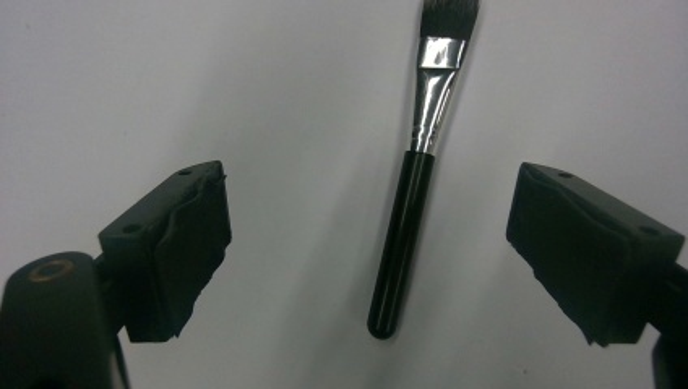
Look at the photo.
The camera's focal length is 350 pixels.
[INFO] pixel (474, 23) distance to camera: 14 cm
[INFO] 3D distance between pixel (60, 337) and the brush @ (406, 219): 11 cm
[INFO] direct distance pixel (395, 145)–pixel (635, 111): 10 cm
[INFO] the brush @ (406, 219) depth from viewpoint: 14 cm
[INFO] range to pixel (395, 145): 15 cm
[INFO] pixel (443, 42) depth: 14 cm
